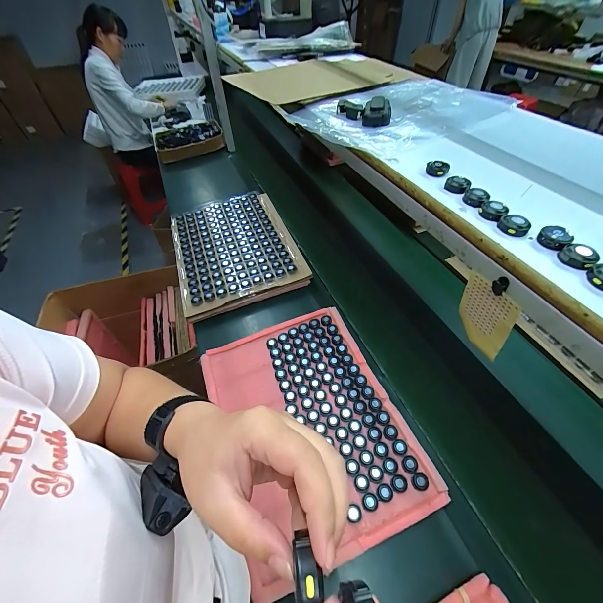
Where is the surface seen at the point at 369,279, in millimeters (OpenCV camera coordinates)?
(247, -79, 1039)

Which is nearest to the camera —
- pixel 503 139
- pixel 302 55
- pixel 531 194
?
pixel 531 194

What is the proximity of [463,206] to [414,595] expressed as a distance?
0.595 meters

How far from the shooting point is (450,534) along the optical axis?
19.61 inches

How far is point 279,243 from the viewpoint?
982 mm

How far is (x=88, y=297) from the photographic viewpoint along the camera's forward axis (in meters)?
1.273

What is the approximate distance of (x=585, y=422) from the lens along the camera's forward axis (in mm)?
644

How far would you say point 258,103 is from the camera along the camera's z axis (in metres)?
1.661

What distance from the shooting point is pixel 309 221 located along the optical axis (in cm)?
138.0

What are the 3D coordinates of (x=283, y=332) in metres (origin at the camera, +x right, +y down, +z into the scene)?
(-0.049, 0.084, 0.784)

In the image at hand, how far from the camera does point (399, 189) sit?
17.36 inches

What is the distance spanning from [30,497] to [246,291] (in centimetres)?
70.3

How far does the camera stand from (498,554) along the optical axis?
49.2 centimetres

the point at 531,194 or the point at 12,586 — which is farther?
the point at 531,194

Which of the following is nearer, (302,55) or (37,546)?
(37,546)

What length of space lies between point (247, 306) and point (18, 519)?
0.724 metres

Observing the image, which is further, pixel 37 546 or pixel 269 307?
pixel 269 307

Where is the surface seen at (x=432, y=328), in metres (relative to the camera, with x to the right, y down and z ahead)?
(0.396, 0.083, 0.867)

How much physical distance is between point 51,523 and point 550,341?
3.245 feet

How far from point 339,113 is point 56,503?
72.8cm

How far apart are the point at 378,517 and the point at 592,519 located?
55.9 centimetres

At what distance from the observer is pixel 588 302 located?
0.263 m

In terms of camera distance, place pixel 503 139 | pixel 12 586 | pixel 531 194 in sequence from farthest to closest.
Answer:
pixel 503 139 → pixel 531 194 → pixel 12 586
